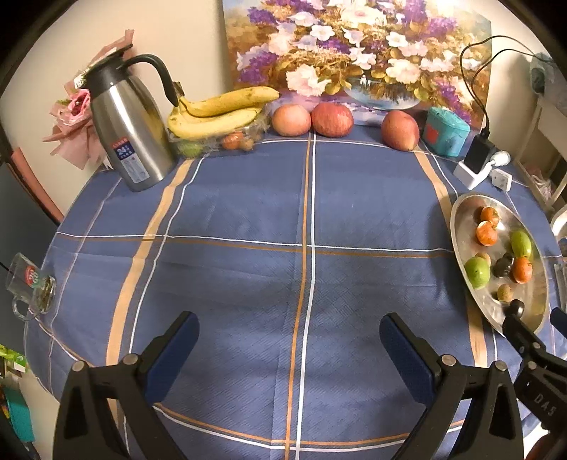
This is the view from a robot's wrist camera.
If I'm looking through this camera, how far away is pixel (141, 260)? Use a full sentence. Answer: The camera sees pixel (141, 260) at a depth of 10.0 in.
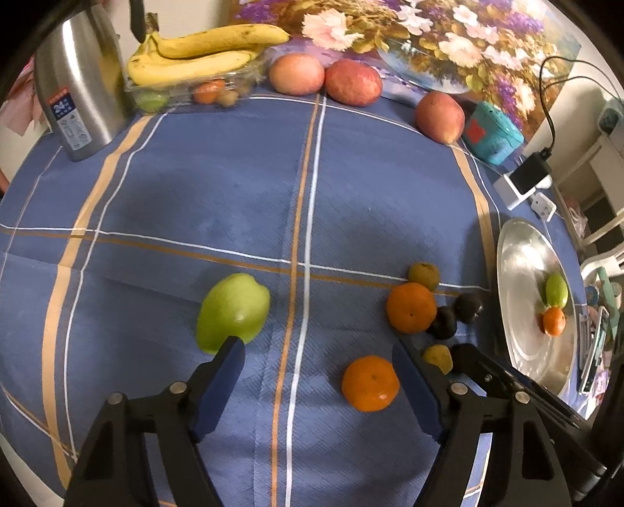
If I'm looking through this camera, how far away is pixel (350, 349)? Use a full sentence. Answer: The camera sees pixel (350, 349) at a depth of 6.4 in.
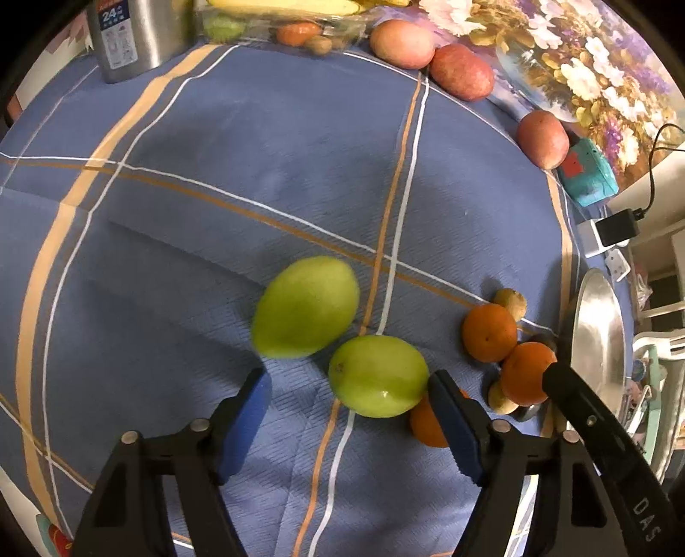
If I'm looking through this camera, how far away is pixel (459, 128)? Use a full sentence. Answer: The camera sees pixel (459, 128) at a depth of 7.9 in.
